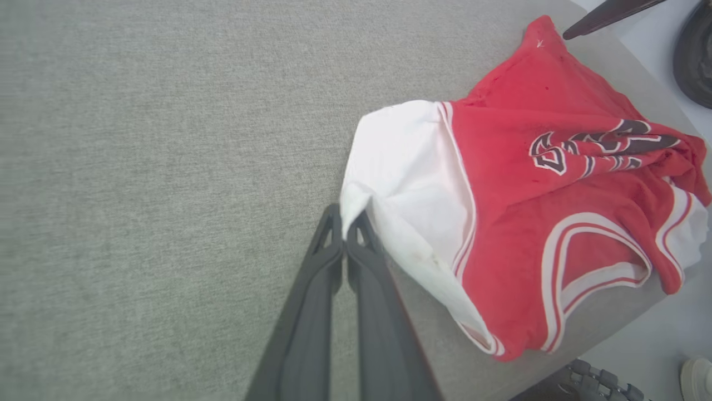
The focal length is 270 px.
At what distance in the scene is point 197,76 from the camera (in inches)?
7.33

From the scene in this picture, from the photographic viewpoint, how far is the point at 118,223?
139 millimetres

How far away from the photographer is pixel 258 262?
0.498 feet

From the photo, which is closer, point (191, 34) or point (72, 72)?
point (72, 72)

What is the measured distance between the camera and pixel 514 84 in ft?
0.895

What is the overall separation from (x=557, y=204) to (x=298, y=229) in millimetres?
218

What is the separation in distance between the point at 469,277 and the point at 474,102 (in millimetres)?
146

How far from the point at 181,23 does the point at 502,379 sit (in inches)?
13.71

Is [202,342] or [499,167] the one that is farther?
[499,167]

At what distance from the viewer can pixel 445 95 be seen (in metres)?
0.240

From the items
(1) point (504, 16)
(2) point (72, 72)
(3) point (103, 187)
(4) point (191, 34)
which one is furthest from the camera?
(1) point (504, 16)

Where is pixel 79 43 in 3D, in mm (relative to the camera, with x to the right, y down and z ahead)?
(-190, -101, 177)

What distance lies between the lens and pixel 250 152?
17.3 cm

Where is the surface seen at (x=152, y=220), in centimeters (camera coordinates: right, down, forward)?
(-10.9, 1.6, 14.4)

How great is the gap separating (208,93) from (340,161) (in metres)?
0.099

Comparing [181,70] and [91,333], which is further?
[181,70]

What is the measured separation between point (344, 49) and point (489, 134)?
14.1 centimetres

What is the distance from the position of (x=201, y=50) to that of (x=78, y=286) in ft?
0.547

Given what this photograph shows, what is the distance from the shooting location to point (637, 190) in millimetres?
267

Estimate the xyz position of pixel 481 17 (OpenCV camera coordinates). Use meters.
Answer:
(0.153, -0.210, 0.327)

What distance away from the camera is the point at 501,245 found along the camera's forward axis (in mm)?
203

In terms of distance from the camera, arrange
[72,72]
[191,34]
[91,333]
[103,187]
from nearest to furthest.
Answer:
[91,333]
[103,187]
[72,72]
[191,34]

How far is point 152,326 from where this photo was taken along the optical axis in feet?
0.422
